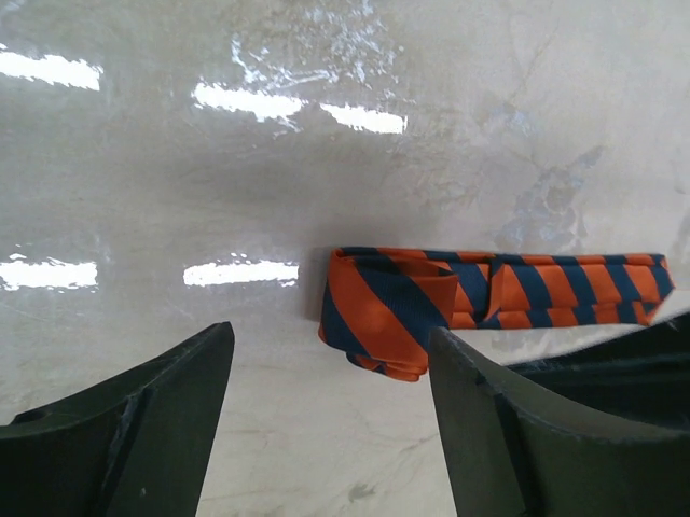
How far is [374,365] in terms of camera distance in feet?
0.752

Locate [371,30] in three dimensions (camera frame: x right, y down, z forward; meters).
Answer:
(0.010, -0.121, 0.219)

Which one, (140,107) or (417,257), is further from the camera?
(417,257)

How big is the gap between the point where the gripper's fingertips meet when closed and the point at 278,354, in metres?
0.112

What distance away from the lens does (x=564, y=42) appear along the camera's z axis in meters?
0.275

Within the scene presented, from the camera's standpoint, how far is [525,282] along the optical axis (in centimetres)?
30.4

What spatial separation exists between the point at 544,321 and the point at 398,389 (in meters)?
0.134

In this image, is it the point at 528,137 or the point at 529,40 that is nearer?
the point at 529,40

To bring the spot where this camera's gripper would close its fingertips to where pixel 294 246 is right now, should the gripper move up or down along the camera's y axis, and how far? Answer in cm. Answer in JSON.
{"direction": "up", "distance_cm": 3.3}

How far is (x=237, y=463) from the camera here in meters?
0.259

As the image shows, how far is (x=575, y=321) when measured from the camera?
1.164 ft

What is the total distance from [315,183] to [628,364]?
16.4cm

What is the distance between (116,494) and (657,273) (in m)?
0.443

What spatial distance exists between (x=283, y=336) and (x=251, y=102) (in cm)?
12.9

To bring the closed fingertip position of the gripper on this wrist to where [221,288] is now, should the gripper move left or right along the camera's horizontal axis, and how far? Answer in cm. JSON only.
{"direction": "left", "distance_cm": 6.1}

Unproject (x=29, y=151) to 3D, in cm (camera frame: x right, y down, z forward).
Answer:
(-13.4, -4.6, 17.3)

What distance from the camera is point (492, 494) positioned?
83 millimetres

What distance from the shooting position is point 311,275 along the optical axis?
244 mm

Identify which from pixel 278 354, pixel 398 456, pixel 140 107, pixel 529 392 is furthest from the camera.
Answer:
pixel 398 456

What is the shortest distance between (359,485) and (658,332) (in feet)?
0.812

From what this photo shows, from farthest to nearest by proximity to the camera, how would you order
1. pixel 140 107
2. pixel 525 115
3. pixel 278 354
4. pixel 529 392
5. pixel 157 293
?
pixel 525 115 → pixel 278 354 → pixel 157 293 → pixel 140 107 → pixel 529 392

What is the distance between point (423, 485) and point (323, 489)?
0.093 meters

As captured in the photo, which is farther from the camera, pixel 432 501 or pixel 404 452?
pixel 432 501

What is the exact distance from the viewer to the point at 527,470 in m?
0.067

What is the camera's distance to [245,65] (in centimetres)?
19.8

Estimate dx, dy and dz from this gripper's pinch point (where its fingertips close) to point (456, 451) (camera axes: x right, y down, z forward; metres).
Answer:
(0.036, 0.025, -0.039)

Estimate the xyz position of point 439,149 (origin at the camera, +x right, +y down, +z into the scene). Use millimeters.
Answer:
(53, -69, 257)
